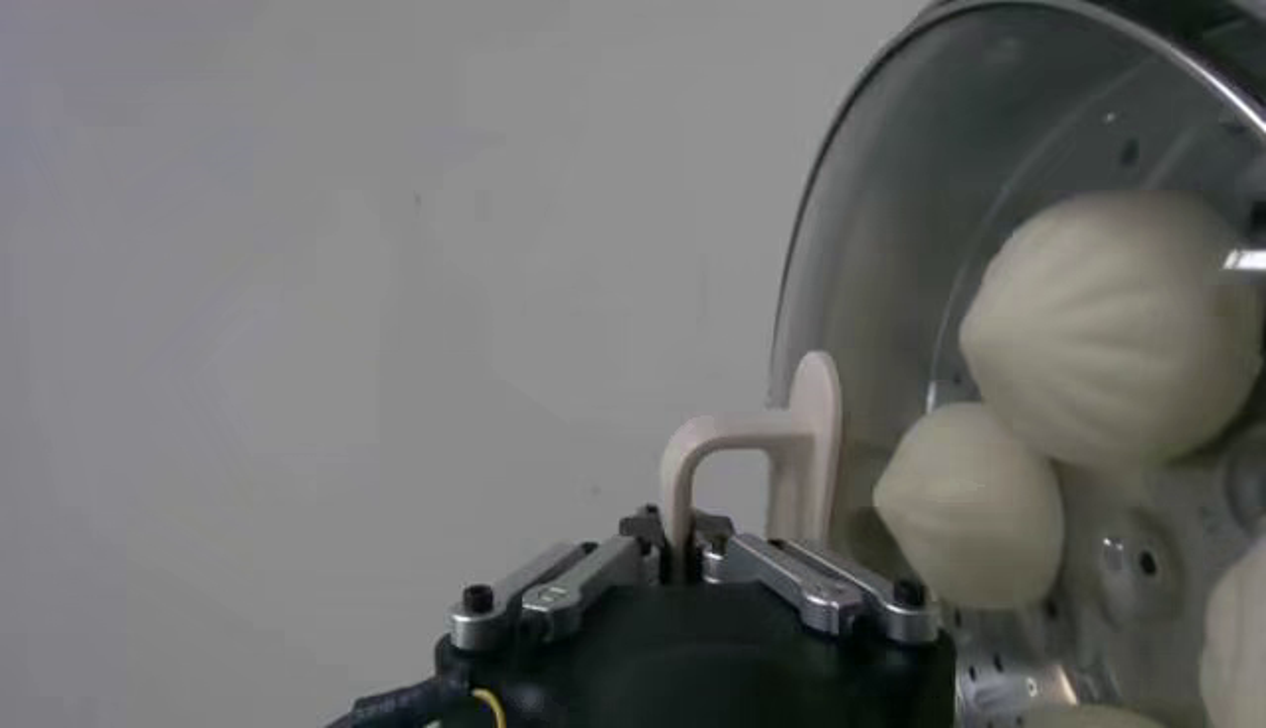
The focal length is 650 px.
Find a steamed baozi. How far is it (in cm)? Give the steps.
Position in the image: (1110, 335)
Opposite edges: (1110, 192), (1110, 463)
Apparent size = 463 − 192 = 271 px
Actual size ≈ 7.5 cm
Depth = focal length × actual size ÷ apparent size = 650 × 7.5 ÷ 271 = 18.0 cm
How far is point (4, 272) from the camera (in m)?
0.495
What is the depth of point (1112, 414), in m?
0.172
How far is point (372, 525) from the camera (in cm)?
53.4
